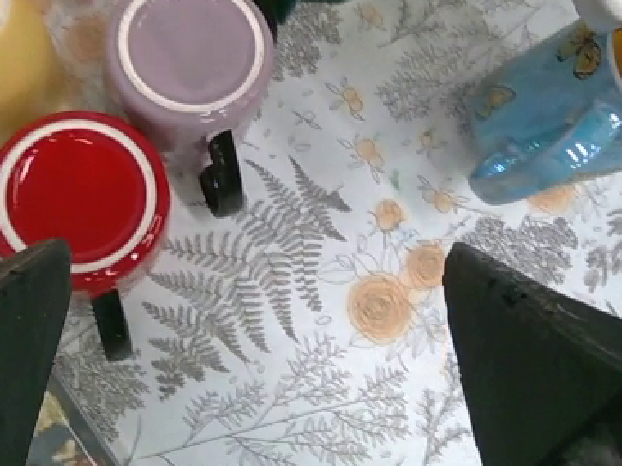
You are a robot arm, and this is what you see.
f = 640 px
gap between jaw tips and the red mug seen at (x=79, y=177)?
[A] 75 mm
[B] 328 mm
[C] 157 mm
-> [C]
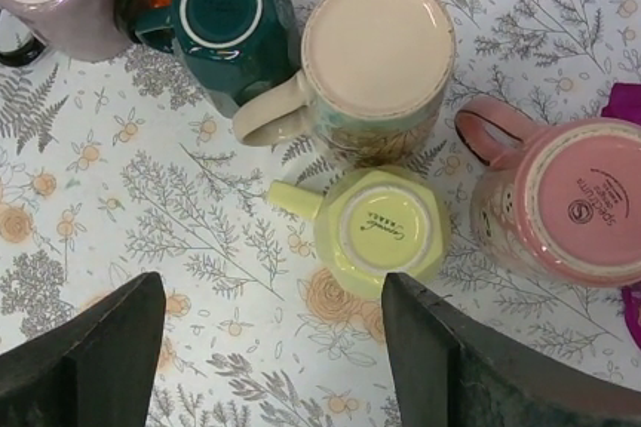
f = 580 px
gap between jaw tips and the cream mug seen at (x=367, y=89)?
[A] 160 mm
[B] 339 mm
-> [A]
